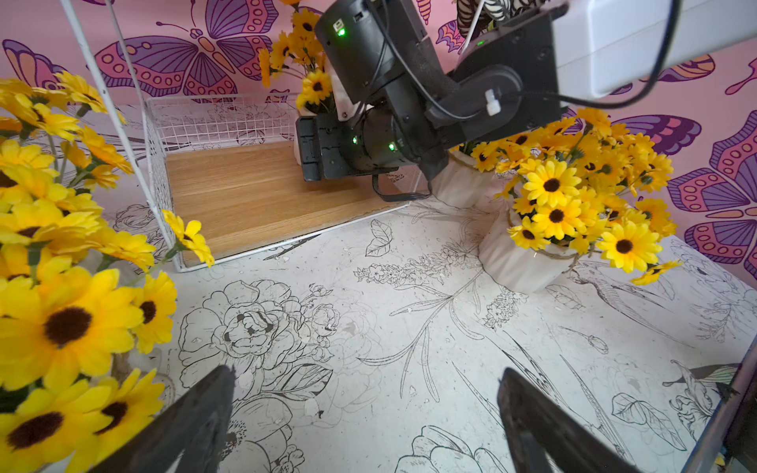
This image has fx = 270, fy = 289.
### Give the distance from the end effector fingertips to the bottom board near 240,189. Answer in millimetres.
312 millimetres.

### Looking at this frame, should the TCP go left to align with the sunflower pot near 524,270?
No.

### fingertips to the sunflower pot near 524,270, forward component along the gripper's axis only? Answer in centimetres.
18.7 centimetres.

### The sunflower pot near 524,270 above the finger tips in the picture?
Yes.

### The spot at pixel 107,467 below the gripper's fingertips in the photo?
Yes.

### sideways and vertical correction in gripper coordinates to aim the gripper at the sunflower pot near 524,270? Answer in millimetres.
Right 180 millimetres, down 85 millimetres.

